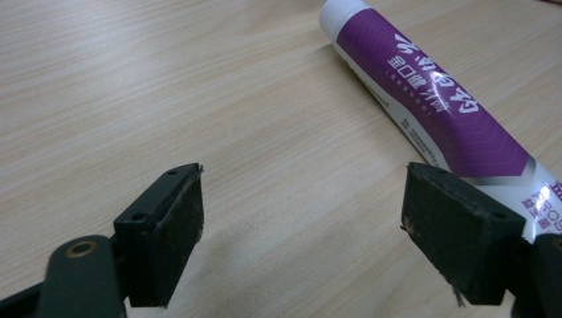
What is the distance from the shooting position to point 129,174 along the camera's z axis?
13.0cm

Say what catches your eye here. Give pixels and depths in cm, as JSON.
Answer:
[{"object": "tube", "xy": [439, 109], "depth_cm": 12.6}]

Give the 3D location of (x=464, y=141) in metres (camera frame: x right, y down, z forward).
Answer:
(0.078, -0.007, 0.120)

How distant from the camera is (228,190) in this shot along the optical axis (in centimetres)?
12.8

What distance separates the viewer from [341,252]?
4.54 inches

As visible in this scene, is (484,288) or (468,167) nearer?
(484,288)

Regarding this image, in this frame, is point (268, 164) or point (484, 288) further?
point (268, 164)

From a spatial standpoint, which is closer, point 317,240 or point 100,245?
point 100,245

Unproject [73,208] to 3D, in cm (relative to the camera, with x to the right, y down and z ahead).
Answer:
(-8.6, 2.1, 11.9)

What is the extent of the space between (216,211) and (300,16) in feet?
0.52

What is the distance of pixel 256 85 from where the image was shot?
0.17m

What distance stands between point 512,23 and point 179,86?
0.26 m

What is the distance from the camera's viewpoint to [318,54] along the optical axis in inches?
7.33

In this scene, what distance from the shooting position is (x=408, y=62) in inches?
5.34

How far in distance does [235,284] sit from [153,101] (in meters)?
0.11

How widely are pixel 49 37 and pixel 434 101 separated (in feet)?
0.74

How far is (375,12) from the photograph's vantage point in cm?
15.4

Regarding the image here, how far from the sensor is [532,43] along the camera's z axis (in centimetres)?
20.9
